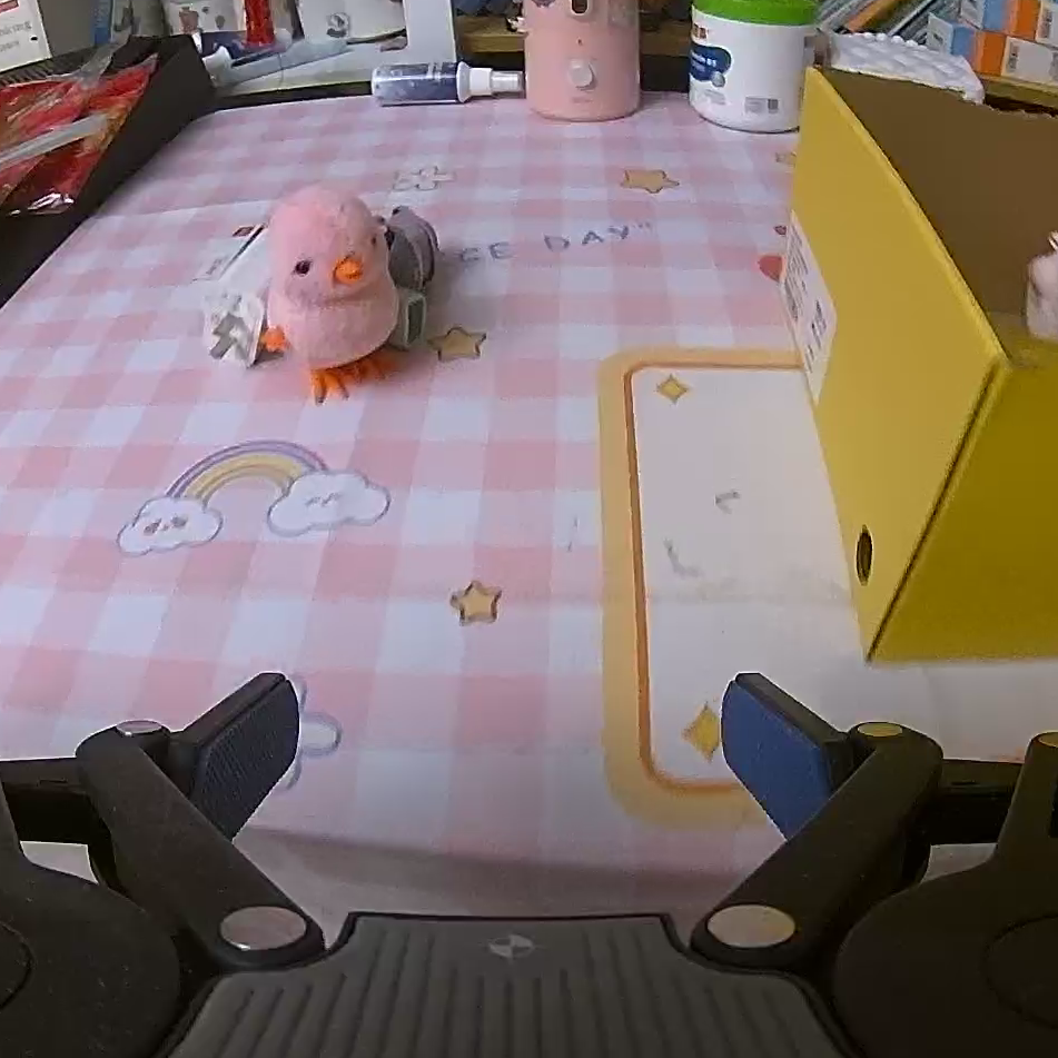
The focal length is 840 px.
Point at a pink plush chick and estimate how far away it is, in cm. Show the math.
Location: (334, 304)
Edges: (268, 292), (396, 297)
Size in pixels = √((396 − 268)² + (297 − 292)²) = 128 px
True size ≈ 5.2 cm
Distance from the camera = focal length × true size / size in pixels = 840 × 5.2 / 128 = 34.1 cm
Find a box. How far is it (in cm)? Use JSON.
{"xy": [1032, 500], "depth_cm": 18.6}
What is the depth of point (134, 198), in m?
0.547
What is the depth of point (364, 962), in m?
0.053
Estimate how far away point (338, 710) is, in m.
0.249
